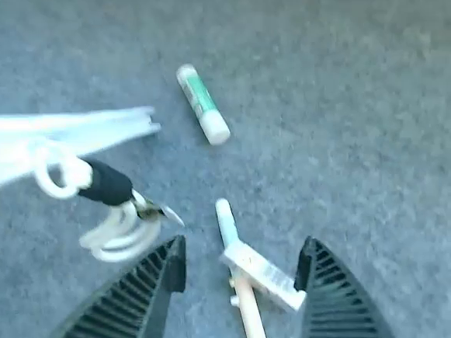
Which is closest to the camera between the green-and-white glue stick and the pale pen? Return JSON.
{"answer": "pale pen"}

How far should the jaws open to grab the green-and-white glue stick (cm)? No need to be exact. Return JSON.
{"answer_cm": 2}

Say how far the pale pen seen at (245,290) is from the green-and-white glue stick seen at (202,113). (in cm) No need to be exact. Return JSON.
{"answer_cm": 15}

